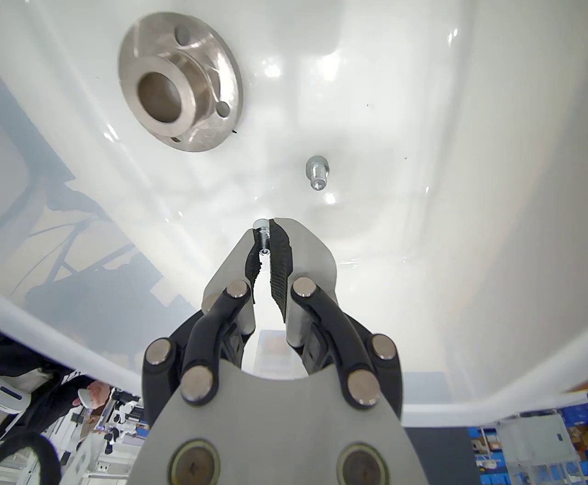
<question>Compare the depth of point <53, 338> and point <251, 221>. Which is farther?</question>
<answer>point <251, 221></answer>
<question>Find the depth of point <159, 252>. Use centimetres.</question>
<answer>19.5 cm</answer>
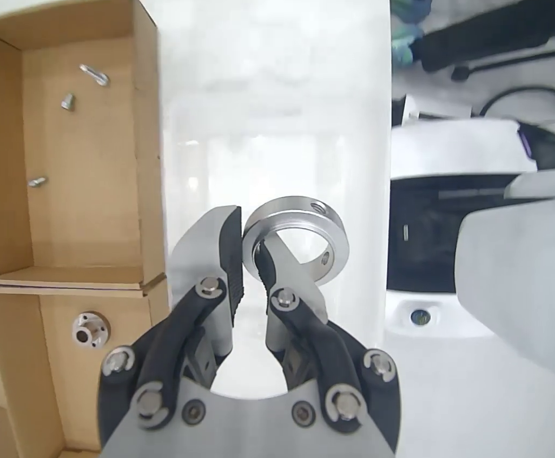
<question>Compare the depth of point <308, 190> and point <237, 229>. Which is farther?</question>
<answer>point <308, 190></answer>
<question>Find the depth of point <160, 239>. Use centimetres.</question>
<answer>31.7 cm</answer>
